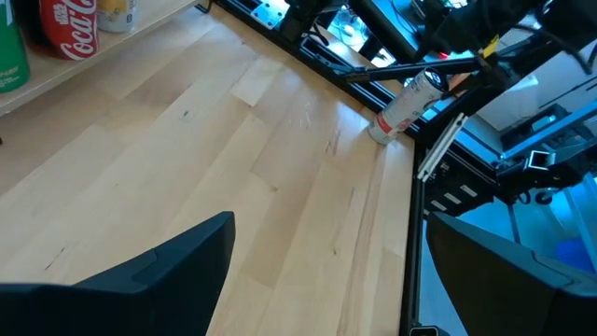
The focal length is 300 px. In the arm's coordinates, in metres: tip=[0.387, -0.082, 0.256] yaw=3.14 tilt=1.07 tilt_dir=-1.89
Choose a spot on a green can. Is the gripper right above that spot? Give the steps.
Green can: pixel (15, 80)
Where the gripper would land: (182, 328)
Gap right in the picture ≈ -0.204 m
Gap up in the picture ≈ 0.183 m
Picture right, in the arm's axes = (cos(yaw), sin(yaw)) = (cos(3.14), sin(3.14)) = (-1.000, 0.002)
Picture up, in the arm's axes = (-sin(yaw), cos(yaw)) = (-0.002, -1.000)
Move = gap right × picture right + gap up × picture up = -0.204 × (-1.000, 0.002) + 0.183 × (-0.002, -1.000) = (0.204, -0.183) m
New position = tip + move = (0.387, -0.082) + (0.204, -0.183) = (0.591, -0.265) m
Distance to move = √(0.204² + (-0.183)²) = 0.274 m
Lined up (within 0.02 m)? 0.274 ≥ 0.02, so no
